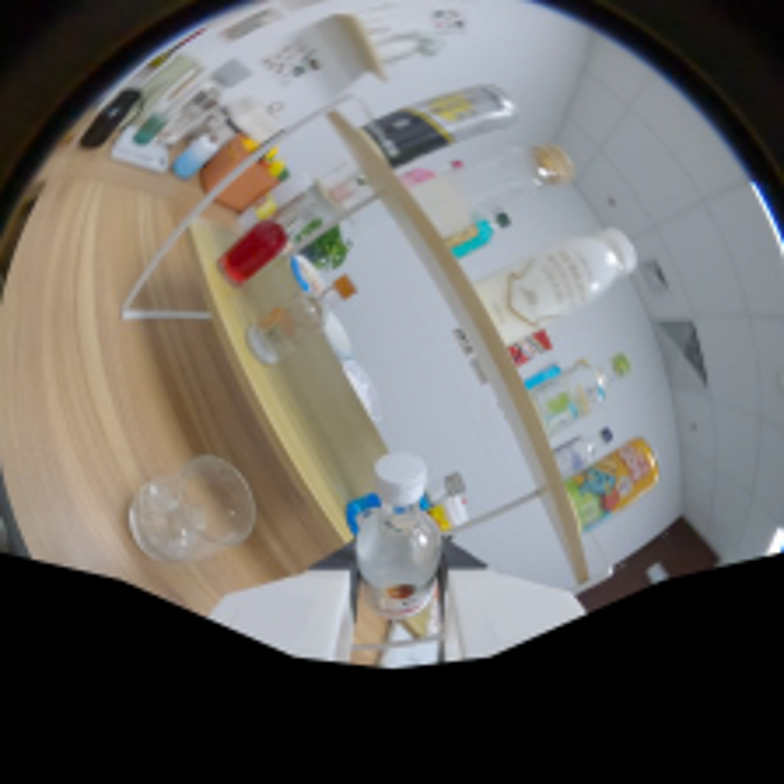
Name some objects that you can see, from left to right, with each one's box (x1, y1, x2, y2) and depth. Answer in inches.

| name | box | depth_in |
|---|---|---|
| clear glass cup | [130, 455, 256, 560] | 8.2 |
| wooden shelf | [189, 220, 388, 542] | 10.9 |
| red can | [217, 220, 287, 284] | 8.7 |
| green plant | [304, 228, 350, 270] | 51.8 |
| wooden shelf | [329, 112, 588, 584] | 7.0 |
| white bottle | [476, 228, 637, 346] | 7.1 |
| orange snack bag | [564, 438, 658, 532] | 7.5 |

